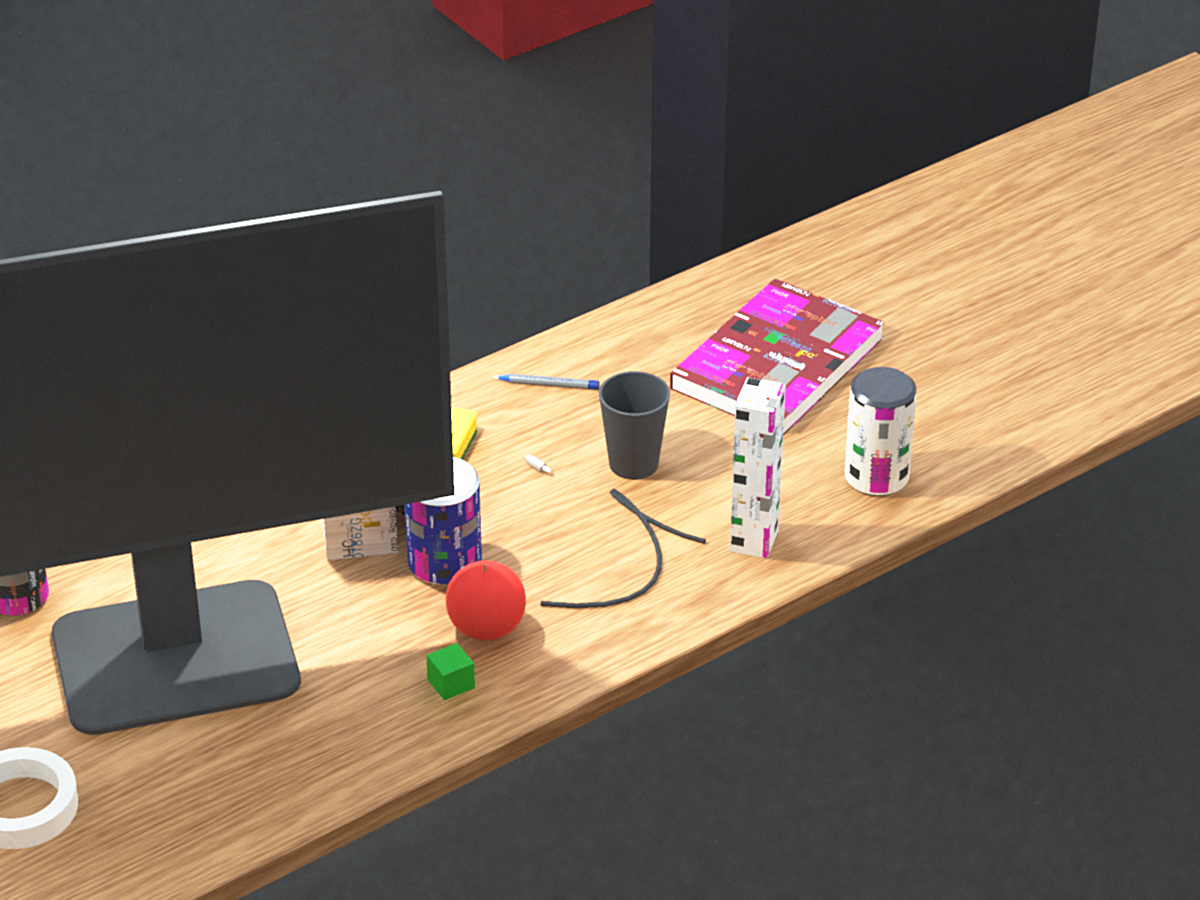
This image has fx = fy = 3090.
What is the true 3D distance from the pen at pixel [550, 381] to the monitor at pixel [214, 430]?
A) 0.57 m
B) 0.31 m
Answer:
A
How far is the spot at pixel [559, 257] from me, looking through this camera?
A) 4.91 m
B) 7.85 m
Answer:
A
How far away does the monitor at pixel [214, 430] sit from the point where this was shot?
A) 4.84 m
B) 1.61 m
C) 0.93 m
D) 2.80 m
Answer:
D
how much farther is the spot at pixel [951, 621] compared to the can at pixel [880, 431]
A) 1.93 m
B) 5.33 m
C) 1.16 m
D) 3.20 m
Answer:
C
